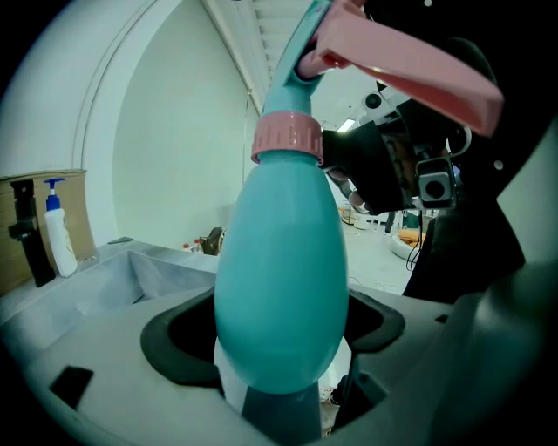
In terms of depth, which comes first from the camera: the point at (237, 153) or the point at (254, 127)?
The point at (237, 153)
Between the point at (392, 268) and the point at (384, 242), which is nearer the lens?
The point at (392, 268)
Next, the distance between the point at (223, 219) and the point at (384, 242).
3.16 m
